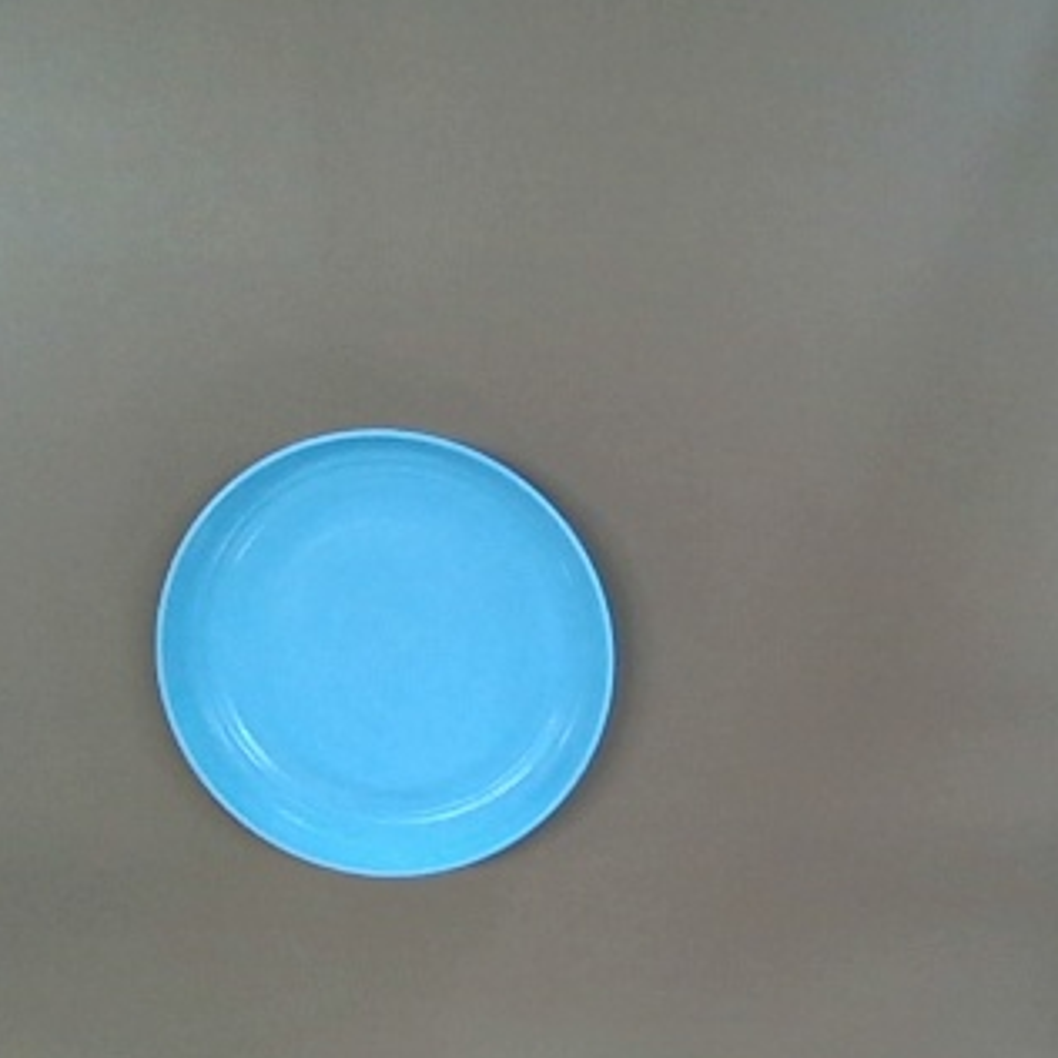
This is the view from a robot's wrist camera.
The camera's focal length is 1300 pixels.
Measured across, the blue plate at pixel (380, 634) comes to 20.1 centimetres.
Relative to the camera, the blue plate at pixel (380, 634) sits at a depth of 58.4 centimetres.
